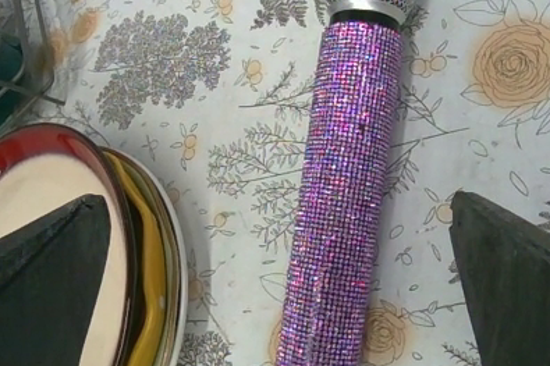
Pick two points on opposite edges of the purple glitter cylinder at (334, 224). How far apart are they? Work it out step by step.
Physical span ≈ 3.7 cm
Edges: (296, 219), (378, 231)
Span in pixels = sqrt((378 - 296)^2 + (231 - 219)^2) = 83 px
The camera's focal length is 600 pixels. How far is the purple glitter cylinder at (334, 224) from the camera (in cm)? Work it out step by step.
Depth = focal length * physical span / span in pixels = 600 * 3.7 / 83 = 26.7 cm
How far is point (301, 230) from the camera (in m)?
0.274
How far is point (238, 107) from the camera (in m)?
0.364
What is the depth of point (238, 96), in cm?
36.6
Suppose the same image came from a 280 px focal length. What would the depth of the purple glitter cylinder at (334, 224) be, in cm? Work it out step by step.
Depth = focal length * physical span / span in pixels = 280 * 3.7 / 83 = 12.5 cm
